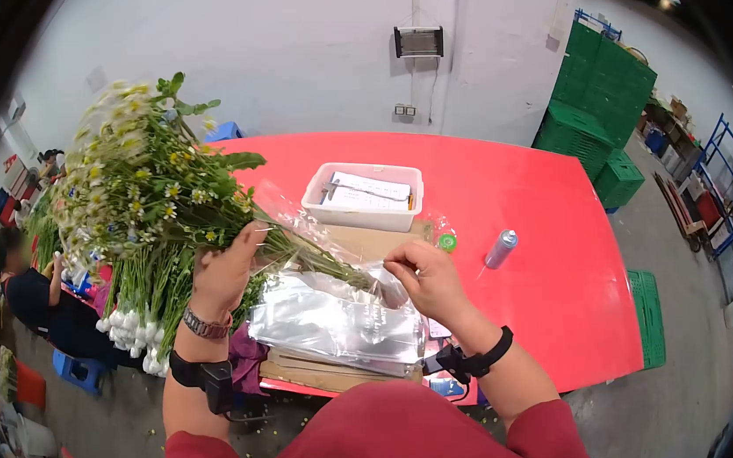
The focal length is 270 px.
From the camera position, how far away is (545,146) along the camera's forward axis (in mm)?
1860

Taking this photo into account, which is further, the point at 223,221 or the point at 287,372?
the point at 287,372

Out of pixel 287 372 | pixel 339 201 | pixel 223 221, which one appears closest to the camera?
pixel 223 221

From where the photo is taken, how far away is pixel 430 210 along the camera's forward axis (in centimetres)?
101.8

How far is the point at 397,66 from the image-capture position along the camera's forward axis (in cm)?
183.3

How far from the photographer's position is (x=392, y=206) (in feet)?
3.277

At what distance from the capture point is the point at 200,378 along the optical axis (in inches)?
9.09

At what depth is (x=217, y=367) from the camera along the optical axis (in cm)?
22.5

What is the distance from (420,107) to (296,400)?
236.4 cm

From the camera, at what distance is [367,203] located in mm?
984

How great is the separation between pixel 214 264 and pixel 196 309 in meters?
0.057

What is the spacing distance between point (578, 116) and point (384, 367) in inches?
97.88

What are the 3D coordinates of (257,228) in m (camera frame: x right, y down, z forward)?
(-0.110, -0.002, 0.258)

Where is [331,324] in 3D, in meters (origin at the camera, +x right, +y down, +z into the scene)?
(-0.099, 0.266, 0.722)

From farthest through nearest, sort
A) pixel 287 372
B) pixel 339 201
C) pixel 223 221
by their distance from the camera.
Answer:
1. pixel 339 201
2. pixel 287 372
3. pixel 223 221

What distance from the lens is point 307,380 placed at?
2.237 ft

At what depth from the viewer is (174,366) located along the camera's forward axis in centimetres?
22.6

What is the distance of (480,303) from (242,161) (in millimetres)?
886

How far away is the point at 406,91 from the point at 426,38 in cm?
52.2

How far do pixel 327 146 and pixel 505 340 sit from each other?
187.2 centimetres

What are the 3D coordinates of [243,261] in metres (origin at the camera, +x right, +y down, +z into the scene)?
(-0.121, 0.030, 0.248)

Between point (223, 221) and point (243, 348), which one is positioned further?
point (243, 348)
